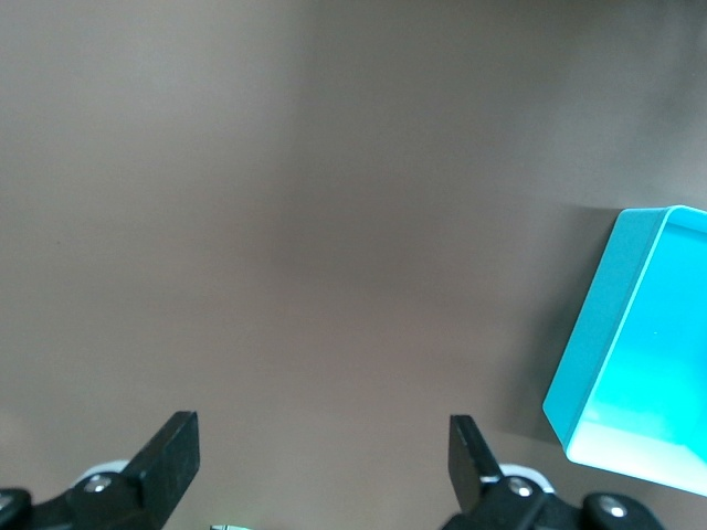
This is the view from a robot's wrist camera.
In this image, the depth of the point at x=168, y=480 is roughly 125 mm.
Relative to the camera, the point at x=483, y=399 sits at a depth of 604 mm.
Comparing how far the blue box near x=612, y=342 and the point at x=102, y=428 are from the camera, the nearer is the blue box near x=612, y=342.
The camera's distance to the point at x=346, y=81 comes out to 515 mm.
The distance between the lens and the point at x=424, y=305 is 575 mm.
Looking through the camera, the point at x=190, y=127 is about 530 mm away.
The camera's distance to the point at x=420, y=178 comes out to 539 mm.
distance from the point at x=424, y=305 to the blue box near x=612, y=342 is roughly 222 mm
